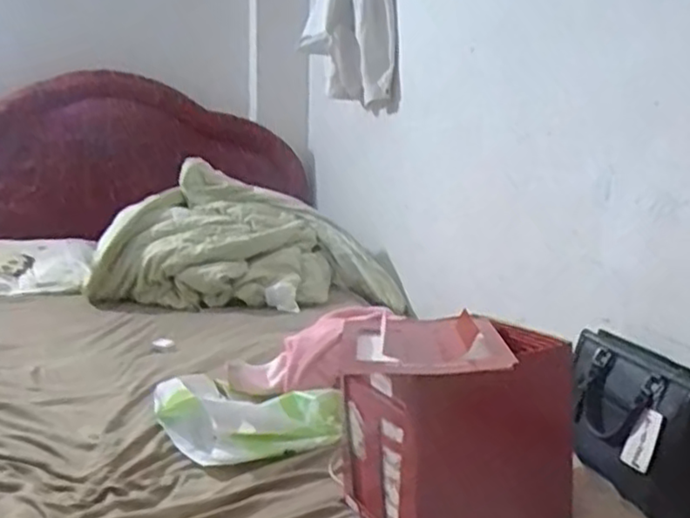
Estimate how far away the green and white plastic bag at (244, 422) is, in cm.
112.0
